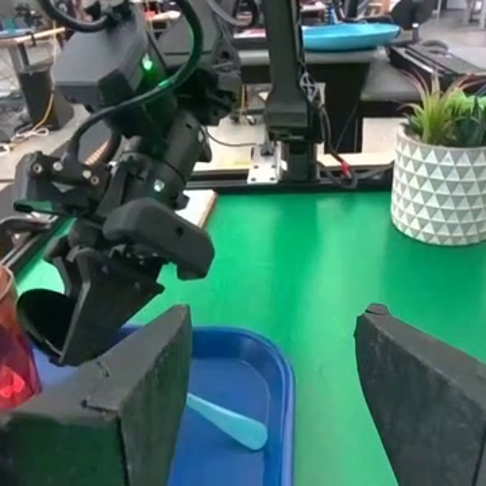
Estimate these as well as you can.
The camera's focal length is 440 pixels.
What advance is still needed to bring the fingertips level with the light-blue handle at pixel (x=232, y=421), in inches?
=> 7.3 in
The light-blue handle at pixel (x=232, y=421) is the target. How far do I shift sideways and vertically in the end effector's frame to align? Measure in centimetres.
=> left: 1.1 cm, then down: 19.6 cm
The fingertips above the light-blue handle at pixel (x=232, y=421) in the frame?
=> yes
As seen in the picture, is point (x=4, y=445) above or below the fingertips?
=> below
